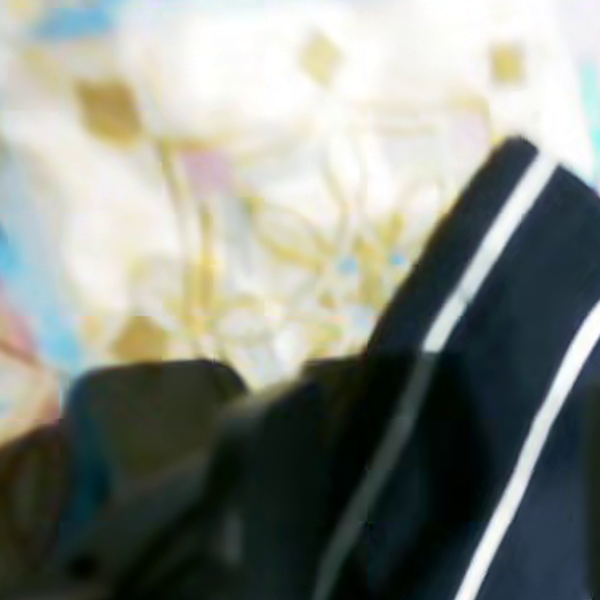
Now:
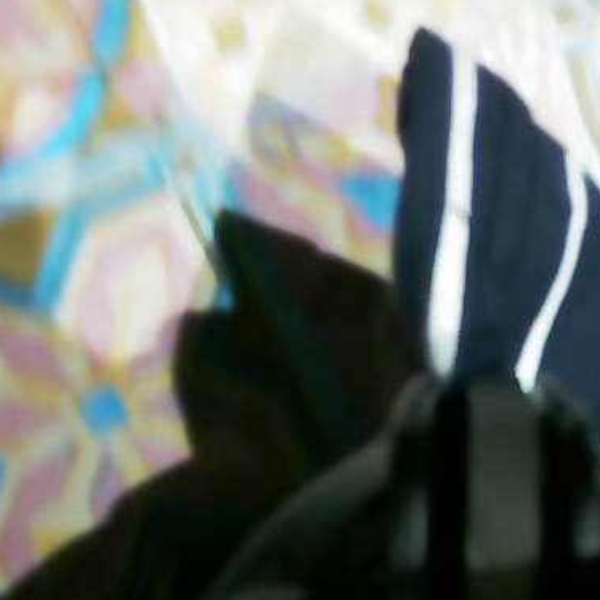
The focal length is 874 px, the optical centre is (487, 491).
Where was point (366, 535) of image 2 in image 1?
on the gripper
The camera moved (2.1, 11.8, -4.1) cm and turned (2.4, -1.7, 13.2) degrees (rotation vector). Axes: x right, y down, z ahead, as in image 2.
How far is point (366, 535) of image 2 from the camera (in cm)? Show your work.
Match in image 1: it moves with the camera, so can't triangulate
Depth by eye ~ 9.2 cm
